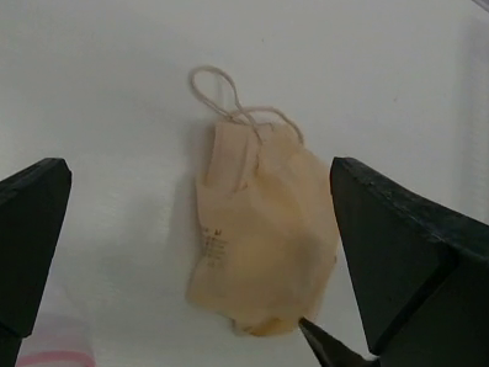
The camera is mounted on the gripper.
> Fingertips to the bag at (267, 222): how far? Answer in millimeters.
261mm
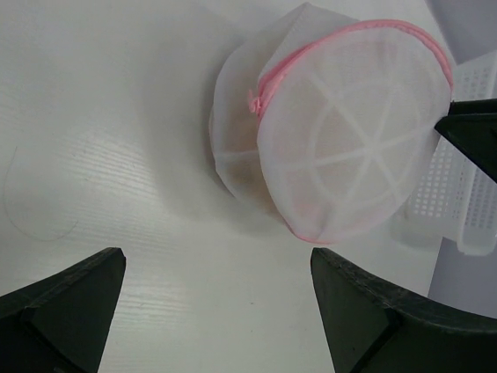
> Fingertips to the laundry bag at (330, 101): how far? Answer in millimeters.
134mm
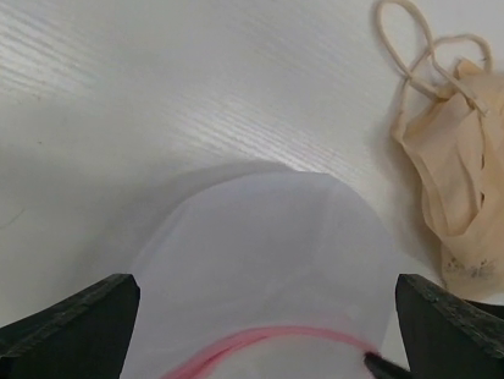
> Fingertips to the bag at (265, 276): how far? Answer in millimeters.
139mm
